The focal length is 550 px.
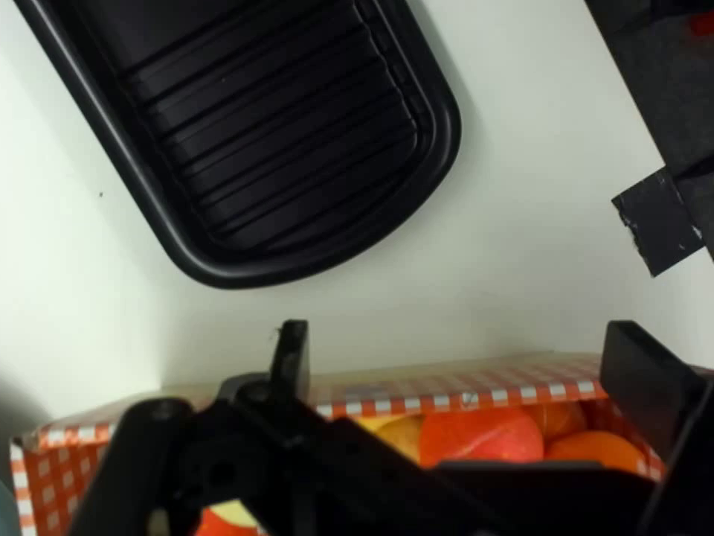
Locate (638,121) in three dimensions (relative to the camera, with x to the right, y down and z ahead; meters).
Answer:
(0.150, -0.078, 0.294)

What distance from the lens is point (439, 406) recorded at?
19.6 centimetres

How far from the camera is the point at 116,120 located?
252 mm

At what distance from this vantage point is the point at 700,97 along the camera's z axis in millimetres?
1064

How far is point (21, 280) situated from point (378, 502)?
0.905 ft

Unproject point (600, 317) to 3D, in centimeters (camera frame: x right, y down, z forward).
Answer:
(13.5, 2.7, 30.4)

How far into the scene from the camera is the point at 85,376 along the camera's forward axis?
0.970 ft

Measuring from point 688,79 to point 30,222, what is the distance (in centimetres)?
116.7

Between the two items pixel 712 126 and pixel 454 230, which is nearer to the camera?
pixel 454 230

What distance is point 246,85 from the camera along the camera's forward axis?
0.279m

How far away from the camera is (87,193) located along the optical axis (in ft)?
0.929

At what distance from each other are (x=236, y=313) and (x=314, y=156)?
9.4 cm

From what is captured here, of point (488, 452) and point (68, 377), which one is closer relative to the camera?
point (488, 452)

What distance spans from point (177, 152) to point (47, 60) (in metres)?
0.079

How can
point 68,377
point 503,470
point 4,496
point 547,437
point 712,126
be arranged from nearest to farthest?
point 503,470, point 547,437, point 4,496, point 68,377, point 712,126

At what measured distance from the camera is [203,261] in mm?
261

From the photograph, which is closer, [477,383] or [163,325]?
[477,383]

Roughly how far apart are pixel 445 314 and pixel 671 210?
0.438ft

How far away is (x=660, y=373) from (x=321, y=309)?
0.190 metres

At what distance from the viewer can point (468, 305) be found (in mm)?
301

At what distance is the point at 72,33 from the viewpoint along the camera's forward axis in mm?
256

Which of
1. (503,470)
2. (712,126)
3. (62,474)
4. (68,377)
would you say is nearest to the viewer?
(503,470)

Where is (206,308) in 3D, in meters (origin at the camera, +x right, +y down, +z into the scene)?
(-0.081, 0.022, 0.294)
